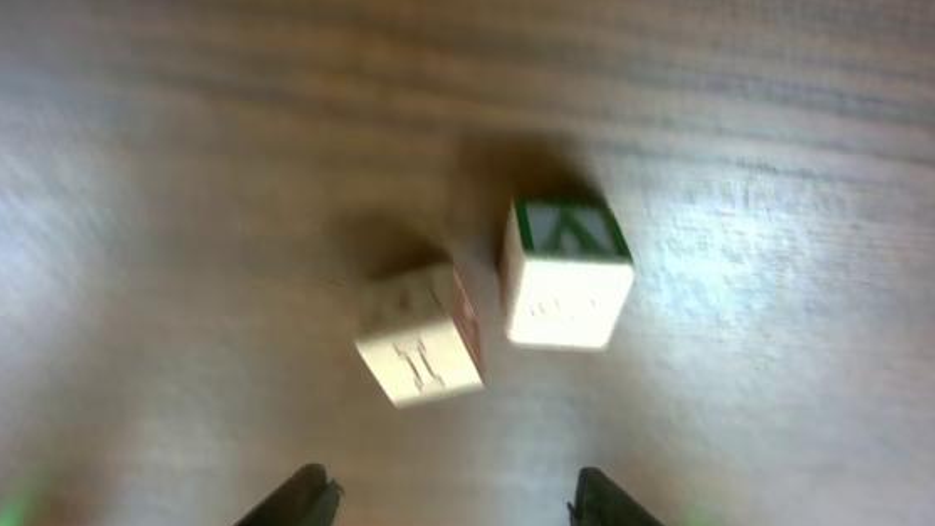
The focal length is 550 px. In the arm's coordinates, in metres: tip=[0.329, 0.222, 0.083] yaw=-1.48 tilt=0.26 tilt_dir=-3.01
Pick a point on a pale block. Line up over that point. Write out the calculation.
Pale block: at (417, 345)
Spot straight below the gripper: (446, 216)
Gap right in the picture: about -0.008 m
Gap up in the picture: about -0.023 m
Picture right, in the arm's axes = (cos(yaw), sin(yaw)) = (cos(-1.48), sin(-1.48)) = (0.091, -0.996)
Picture up, in the arm's axes = (-sin(yaw), cos(yaw)) = (0.996, 0.091)
Move = gap right * picture right + gap up * picture up = -0.008 * (0.091, -0.996) + (-0.023) * (0.996, 0.091) = (-0.024, 0.006) m
Target = tip + move = (0.329, 0.222) + (-0.024, 0.006) = (0.305, 0.228) m
Distance to move = sqrt((-0.024)^2 + 0.006^2) = 0.025 m
Lined up to begin with (within 0.02 m)? 0.025 >= 0.02, so no
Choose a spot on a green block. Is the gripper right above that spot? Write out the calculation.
Green block: at (566, 229)
Spot straight below the gripper: (446, 216)
Gap right in the picture: about 0.033 m
Gap up in the picture: about 0.006 m, after correcting for the viewing angle (in raw pixels, the point is below the landing spot)
Picture right, in the arm's axes = (cos(yaw), sin(yaw)) = (cos(-1.48), sin(-1.48)) = (0.091, -0.996)
Picture up, in the arm's axes = (-sin(yaw), cos(yaw)) = (0.996, 0.091)
Move = gap right * picture right + gap up * picture up = 0.033 * (0.091, -0.996) + 0.006 * (0.996, 0.091) = (0.009, -0.032) m
Target = tip + move = (0.329, 0.222) + (0.009, -0.032) = (0.338, 0.190) m
Distance to move = sqrt(0.009^2 + (-0.032)^2) = 0.033 m
Lined up (within 0.02 m)? 0.033 >= 0.02, so no
